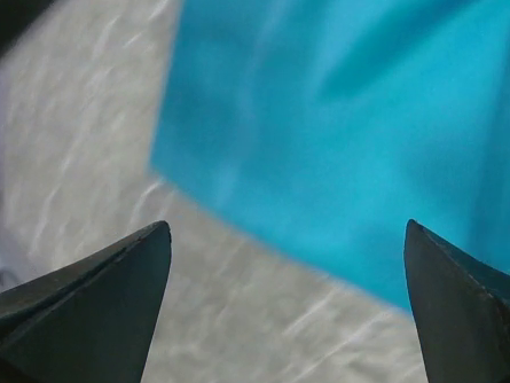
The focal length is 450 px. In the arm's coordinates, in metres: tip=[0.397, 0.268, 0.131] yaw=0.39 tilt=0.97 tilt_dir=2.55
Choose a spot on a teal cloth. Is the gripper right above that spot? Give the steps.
Teal cloth: pixel (382, 59)
Spot straight below the gripper: (396, 202)
Offset right in the image ~ -0.010 m
Offset up in the image ~ 0.066 m
Image right, in the arm's axes = (cos(yaw), sin(yaw)) = (cos(0.39), sin(0.39)) = (0.925, 0.380)
Image up, in the arm's axes = (-sin(yaw), cos(yaw)) = (-0.380, 0.925)
Move = offset right * image right + offset up * image up = -0.010 * (0.925, 0.380) + 0.066 * (-0.380, 0.925) = (-0.034, 0.057) m
Target = tip + move = (0.397, 0.268) + (-0.034, 0.057) = (0.363, 0.325) m
Length of the move = sqrt((-0.034)**2 + 0.057**2) = 0.066 m
Lined up (within 0.02 m)? 0.066 >= 0.02, so no
